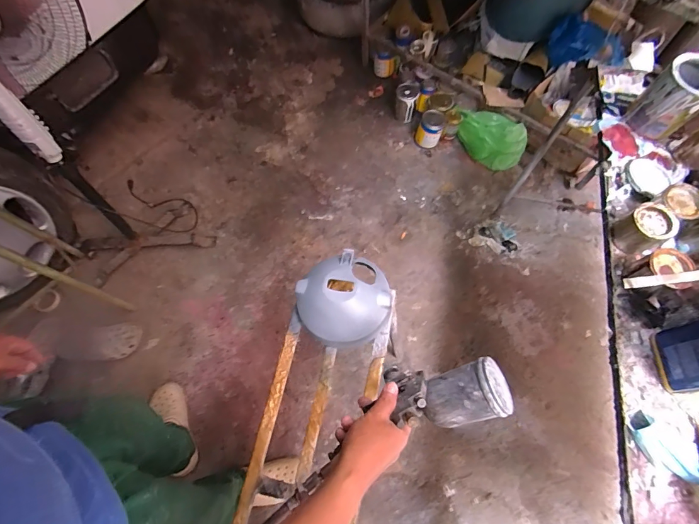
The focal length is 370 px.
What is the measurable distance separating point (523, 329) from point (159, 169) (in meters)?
1.580

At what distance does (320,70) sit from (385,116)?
42.3 centimetres

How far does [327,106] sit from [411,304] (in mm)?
1015

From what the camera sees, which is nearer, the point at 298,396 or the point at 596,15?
the point at 298,396

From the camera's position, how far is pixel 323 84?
71.04 inches

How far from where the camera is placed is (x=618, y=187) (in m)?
0.763

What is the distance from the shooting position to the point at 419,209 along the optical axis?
1.514m

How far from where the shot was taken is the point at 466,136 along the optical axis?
1.557 meters

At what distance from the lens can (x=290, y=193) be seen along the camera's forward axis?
61.15 inches

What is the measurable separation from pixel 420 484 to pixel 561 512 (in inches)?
15.91

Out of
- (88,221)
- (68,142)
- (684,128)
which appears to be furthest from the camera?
(88,221)

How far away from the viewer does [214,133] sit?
5.389ft

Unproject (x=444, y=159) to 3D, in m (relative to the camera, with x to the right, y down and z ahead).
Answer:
(0.413, -0.446, 1.631)

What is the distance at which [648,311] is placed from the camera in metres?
0.662

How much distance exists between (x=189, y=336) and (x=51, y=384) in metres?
0.431

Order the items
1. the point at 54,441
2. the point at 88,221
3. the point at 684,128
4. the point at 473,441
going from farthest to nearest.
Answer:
the point at 88,221, the point at 473,441, the point at 684,128, the point at 54,441

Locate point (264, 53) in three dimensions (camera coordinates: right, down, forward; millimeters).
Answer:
(-438, -1078, 1933)

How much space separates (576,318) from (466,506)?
2.352 feet

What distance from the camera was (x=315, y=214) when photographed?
59.50 inches

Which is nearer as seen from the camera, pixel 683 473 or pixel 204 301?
pixel 683 473

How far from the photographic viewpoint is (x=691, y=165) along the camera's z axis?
771 mm

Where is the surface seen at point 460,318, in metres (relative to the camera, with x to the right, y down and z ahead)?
(0.393, 0.200, 1.329)

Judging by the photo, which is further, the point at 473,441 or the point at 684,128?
the point at 473,441
